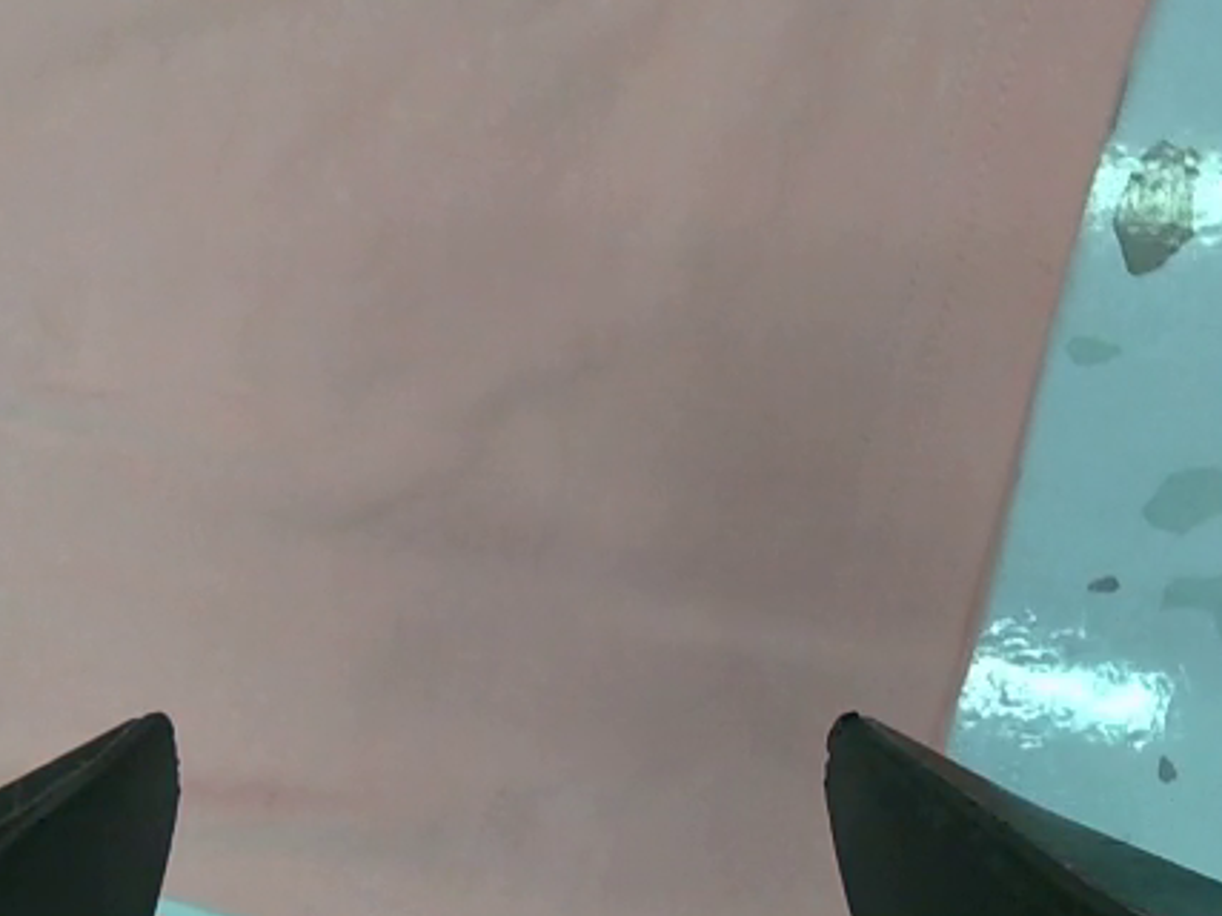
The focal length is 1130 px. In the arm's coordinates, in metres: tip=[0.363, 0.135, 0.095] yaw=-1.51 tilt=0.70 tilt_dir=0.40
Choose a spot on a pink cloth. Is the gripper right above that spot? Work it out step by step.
Pink cloth: at (445, 356)
Spot straight below the gripper: (612, 609)
Error right in the image: about -0.034 m
Error up in the image: about 0.049 m
Image right, in the arm's axes = (cos(yaw), sin(yaw)) = (cos(-1.51), sin(-1.51)) = (0.061, -0.998)
Image up, in the arm's axes = (-sin(yaw), cos(yaw)) = (0.998, 0.061)
Move = error right * image right + error up * image up = -0.034 * (0.061, -0.998) + 0.049 * (0.998, 0.061) = (0.047, 0.037) m
New position = tip + move = (0.363, 0.135) + (0.047, 0.037) = (0.410, 0.172) m
Length of the move = sqrt(0.047^2 + 0.037^2) = 0.060 m
Lined up (within 0.02 m)? 0.060 >= 0.02, so no
